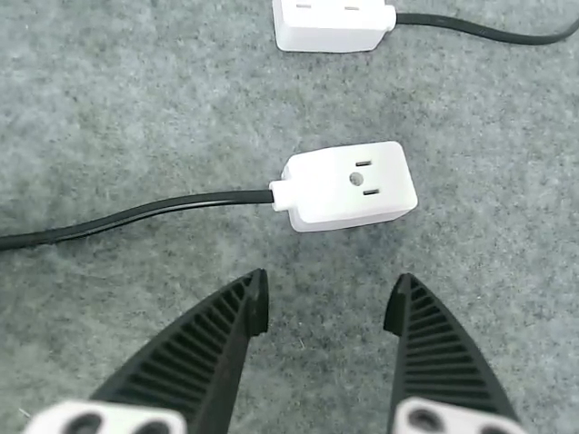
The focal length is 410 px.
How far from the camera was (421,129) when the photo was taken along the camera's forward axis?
0.645 feet

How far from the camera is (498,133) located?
8.03 inches

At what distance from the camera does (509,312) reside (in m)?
0.179

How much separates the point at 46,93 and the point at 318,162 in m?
0.114

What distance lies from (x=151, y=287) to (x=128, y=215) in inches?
1.13

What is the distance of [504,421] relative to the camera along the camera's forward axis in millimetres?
72

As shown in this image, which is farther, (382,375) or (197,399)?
(382,375)

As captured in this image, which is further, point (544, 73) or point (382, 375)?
point (544, 73)

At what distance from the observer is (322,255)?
0.170 m

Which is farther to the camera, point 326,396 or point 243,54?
point 243,54

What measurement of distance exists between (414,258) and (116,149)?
0.435ft

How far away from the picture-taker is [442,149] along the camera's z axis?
195 mm

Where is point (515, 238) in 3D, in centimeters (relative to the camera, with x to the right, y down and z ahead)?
(10.5, 1.0, 18.9)

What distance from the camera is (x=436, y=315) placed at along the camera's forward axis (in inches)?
4.00

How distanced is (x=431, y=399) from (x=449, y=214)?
12.6 centimetres

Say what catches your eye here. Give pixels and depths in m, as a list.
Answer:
- carpet (108, 107): 0.172 m

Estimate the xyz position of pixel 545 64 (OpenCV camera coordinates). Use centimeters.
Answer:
(14.0, -8.3, 22.2)

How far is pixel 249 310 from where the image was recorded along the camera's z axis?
118 millimetres
